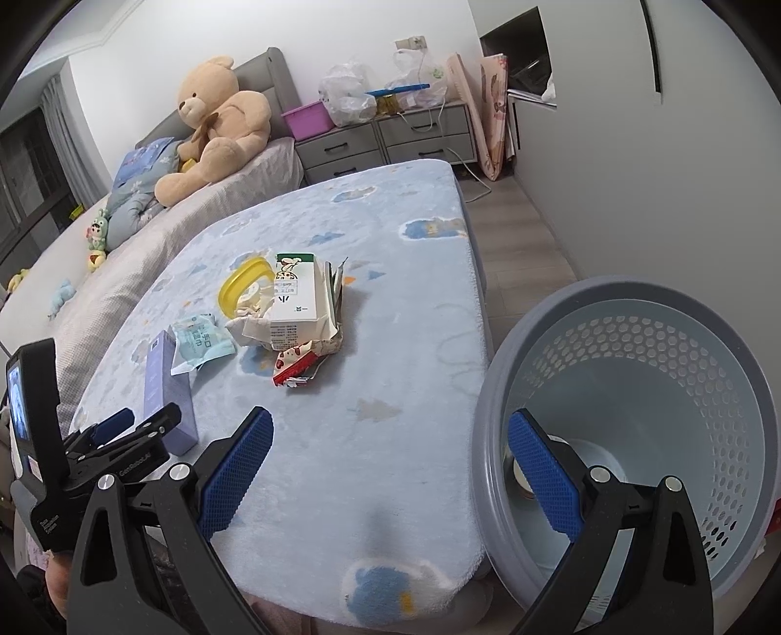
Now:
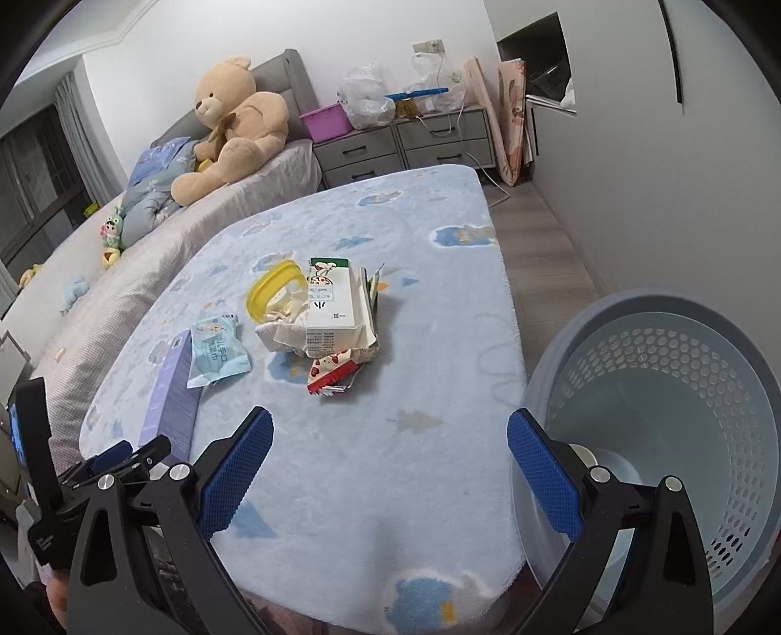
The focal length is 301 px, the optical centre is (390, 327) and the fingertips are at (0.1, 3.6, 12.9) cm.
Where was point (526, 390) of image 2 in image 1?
[486, 379]
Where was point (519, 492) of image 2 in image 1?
[478, 482]
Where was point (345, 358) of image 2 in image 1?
[306, 349]
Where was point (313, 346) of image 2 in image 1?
[276, 338]
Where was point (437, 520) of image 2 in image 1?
[394, 509]
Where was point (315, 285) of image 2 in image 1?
[280, 280]
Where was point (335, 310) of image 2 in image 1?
[298, 304]
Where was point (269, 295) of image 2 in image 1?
[239, 291]
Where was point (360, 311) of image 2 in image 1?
[324, 304]
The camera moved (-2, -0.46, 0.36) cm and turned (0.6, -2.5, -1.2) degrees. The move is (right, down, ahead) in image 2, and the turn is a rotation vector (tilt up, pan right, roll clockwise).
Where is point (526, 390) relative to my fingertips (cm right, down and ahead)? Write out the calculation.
Same point in image 1: (486, 379)
Lens distortion: too large to triangulate
Depth ≈ 17.1 cm
Right of the camera ≈ 8.5 cm
Down from the camera ≈ 3.9 cm
From the fingertips = (right, down, depth) − fingertips = (8.5, 3.9, 17.1) − (0.1, 3.6, 12.9) = (8.4, 0.3, 4.2) cm
Between the fingers? no
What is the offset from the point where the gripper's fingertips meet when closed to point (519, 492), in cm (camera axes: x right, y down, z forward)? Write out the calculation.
Same point in image 1: (478, 482)
Lens distortion: too large to triangulate
Depth ≈ 13.1 cm
Right of the camera ≈ 6.8 cm
Down from the camera ≈ 8.7 cm
From the fingertips = (right, down, depth) − fingertips = (6.8, 8.7, 13.1) − (0.1, 3.6, 12.9) = (6.7, 5.1, 0.2) cm
Between the fingers? no
